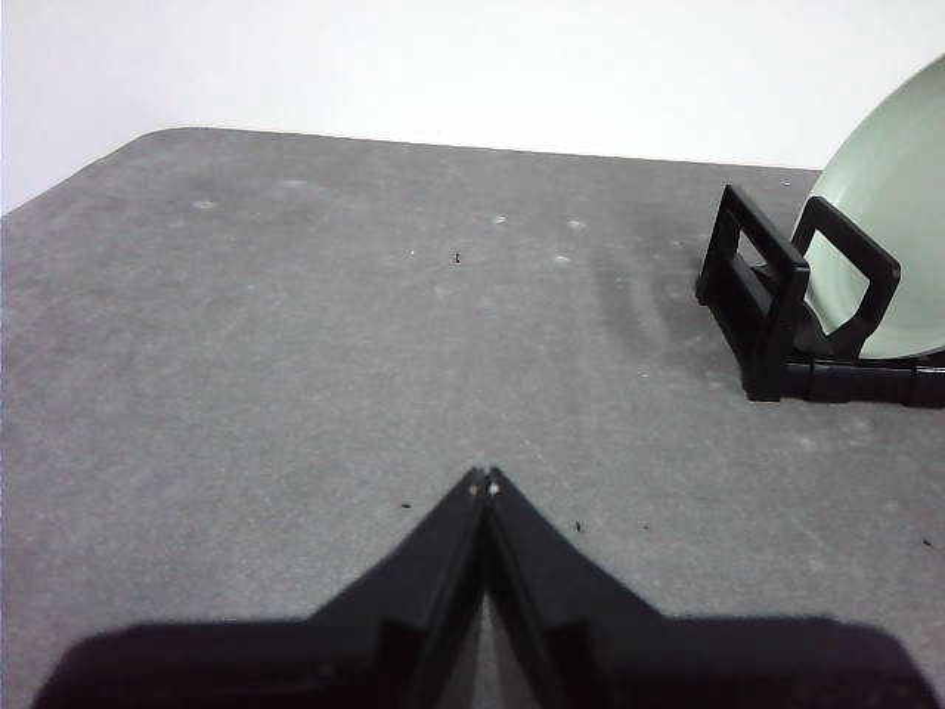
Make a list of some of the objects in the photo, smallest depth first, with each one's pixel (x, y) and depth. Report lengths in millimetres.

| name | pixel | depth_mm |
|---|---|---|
| black dish rack | [753, 279] | 387 |
| pale green plate | [888, 176] | 416 |

